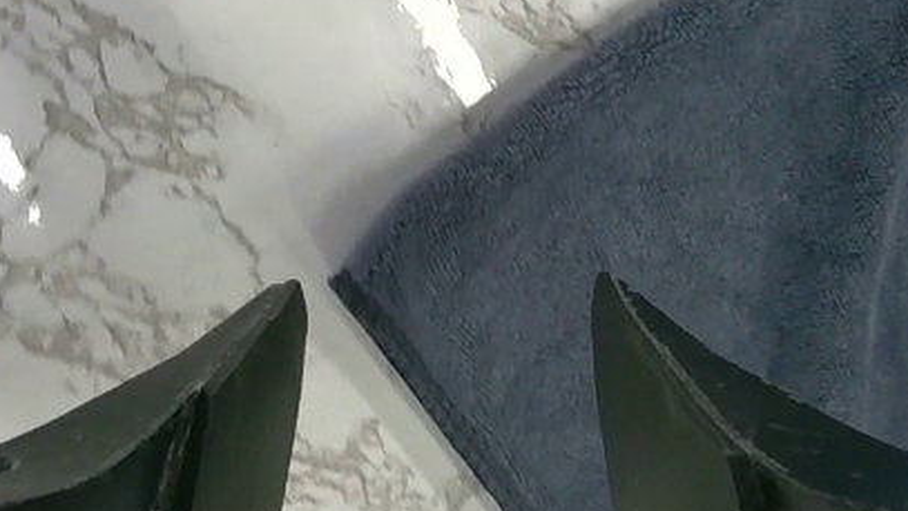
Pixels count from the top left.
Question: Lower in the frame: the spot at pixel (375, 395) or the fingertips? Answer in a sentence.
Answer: In the frame, the spot at pixel (375, 395) appears lower than the fingertips.

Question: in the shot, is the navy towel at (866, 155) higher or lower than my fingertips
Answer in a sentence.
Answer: In the shot, the navy towel at (866, 155) appears higher than the fingertips.

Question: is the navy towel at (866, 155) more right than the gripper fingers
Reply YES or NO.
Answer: YES

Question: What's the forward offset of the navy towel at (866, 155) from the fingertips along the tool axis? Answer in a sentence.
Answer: Projected onto the approach axis, the distance from the fingertips to the navy towel at (866, 155) comes to 6.0 cm.

